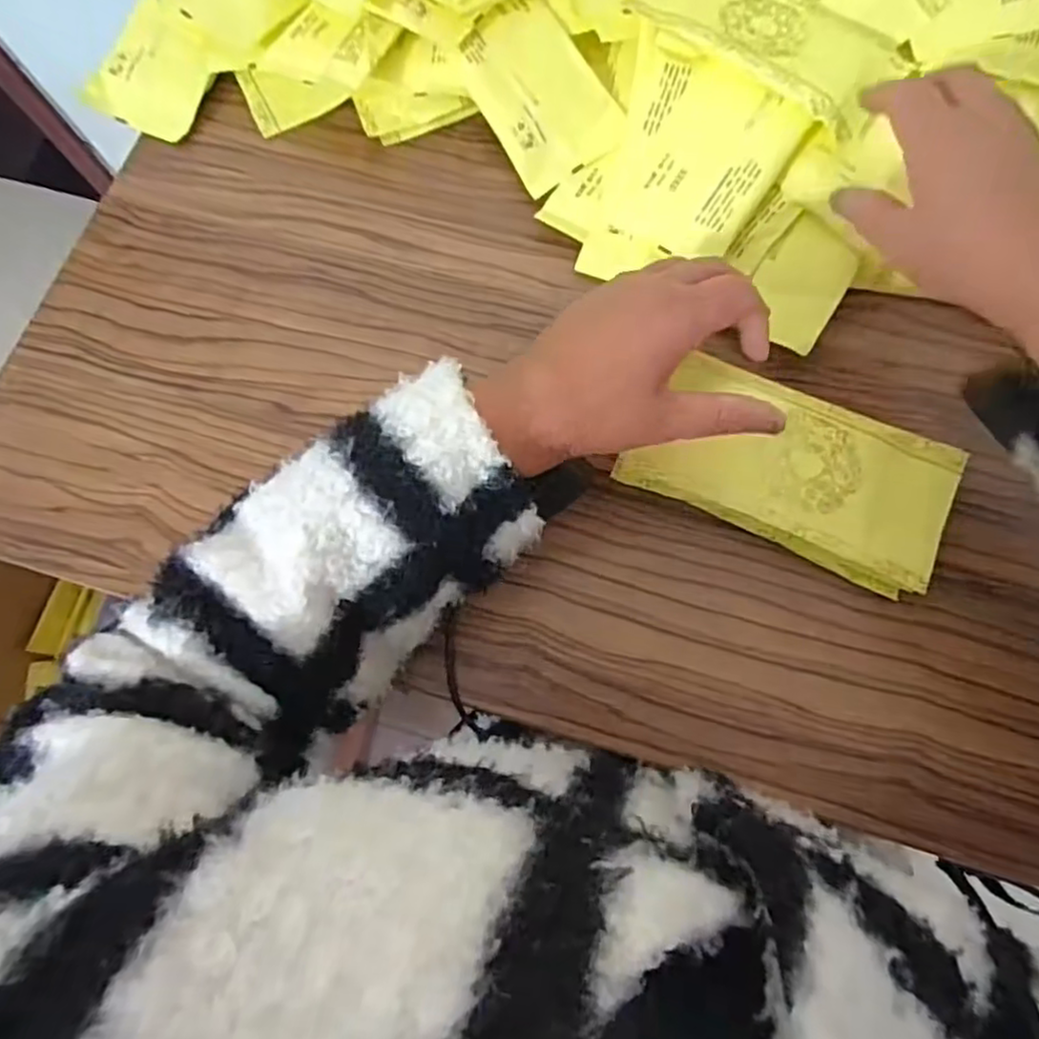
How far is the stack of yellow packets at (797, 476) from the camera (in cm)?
37.9
